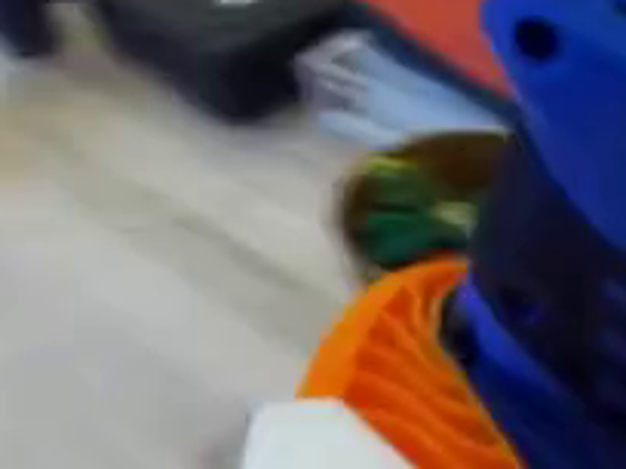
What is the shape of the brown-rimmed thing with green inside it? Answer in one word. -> Round
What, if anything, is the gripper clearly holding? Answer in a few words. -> Nothing clearly visible
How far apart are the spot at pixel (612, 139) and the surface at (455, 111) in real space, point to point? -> 25.2 inches
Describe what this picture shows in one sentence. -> A blurry close-up shows blue and orange gripper parts above a pale surface, with a brown-rimmed item containing something green and a dark object in the background.
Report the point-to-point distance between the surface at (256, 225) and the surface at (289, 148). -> 3.7 inches
